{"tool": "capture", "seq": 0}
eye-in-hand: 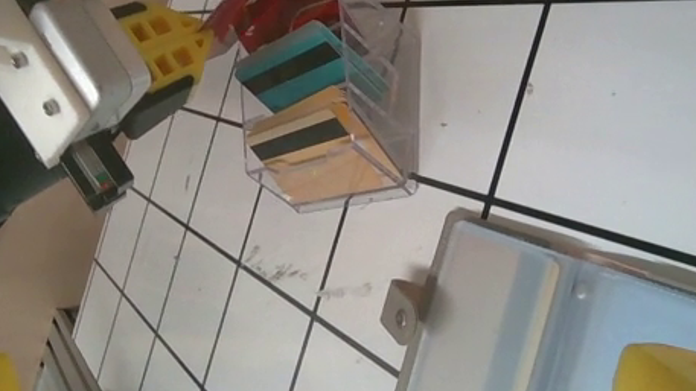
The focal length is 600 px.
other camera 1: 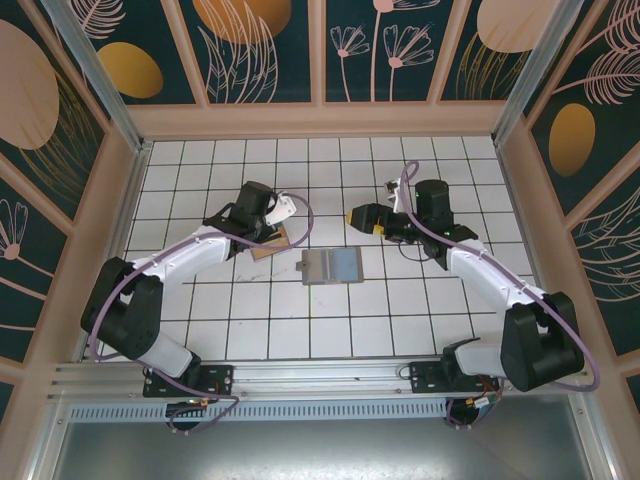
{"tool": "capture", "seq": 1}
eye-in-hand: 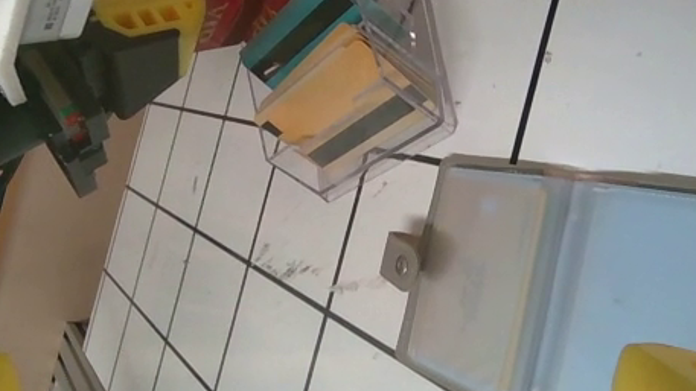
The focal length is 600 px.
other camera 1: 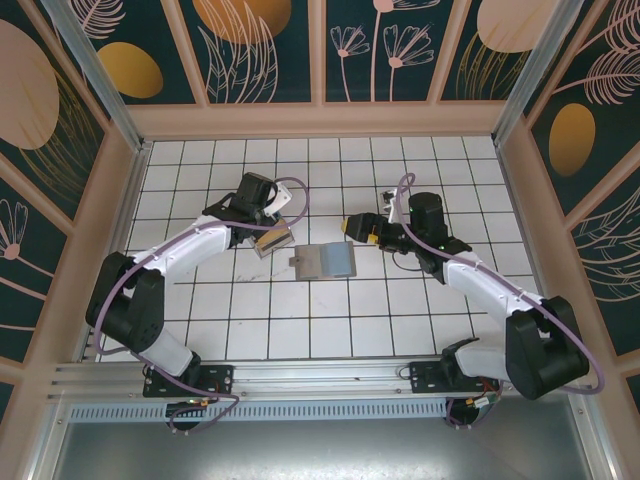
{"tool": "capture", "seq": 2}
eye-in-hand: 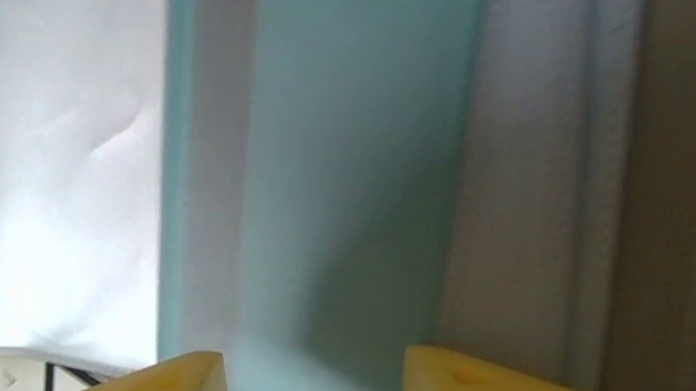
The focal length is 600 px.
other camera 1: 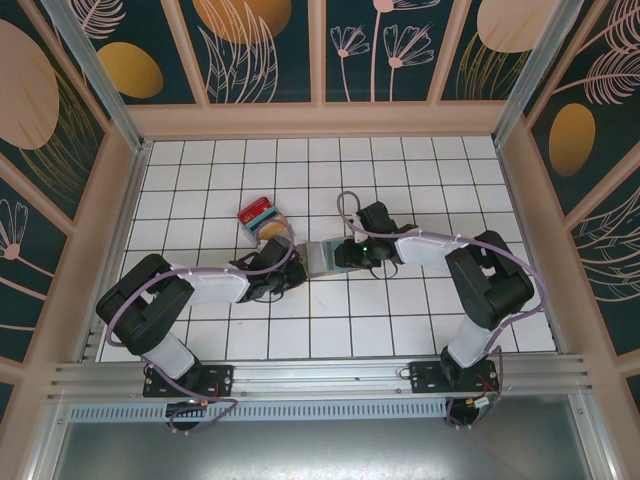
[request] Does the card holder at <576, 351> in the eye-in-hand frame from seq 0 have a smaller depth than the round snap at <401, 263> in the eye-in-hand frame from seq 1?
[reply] yes
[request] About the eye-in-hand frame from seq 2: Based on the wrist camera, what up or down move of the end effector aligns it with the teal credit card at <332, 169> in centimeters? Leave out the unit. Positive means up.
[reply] 2.8
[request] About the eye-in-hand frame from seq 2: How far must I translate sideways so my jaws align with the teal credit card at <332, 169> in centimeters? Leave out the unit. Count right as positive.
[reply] 0.3
